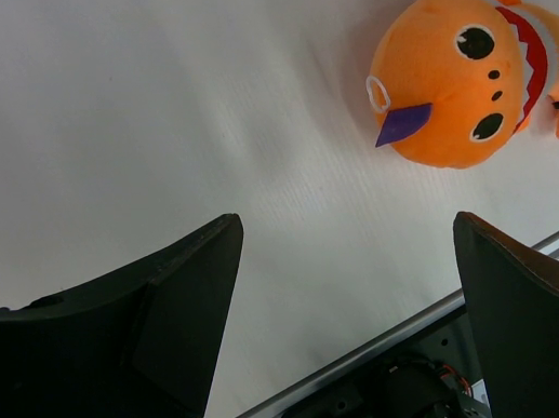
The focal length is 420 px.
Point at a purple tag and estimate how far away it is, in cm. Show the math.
Pixel: (404, 121)
Endpoints: (381, 129), (431, 114)
Size in pixels = √((431 − 381)² + (129 − 114)²) = 52 px
Real size ≈ 3.0 cm
Distance = focal length × real size / size in pixels = 420 × 3.0 / 52 = 24.2 cm
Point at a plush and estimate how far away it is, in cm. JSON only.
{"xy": [464, 66], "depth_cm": 24.1}
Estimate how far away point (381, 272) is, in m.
0.344
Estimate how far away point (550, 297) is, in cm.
7.6
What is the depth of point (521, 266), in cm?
9.3
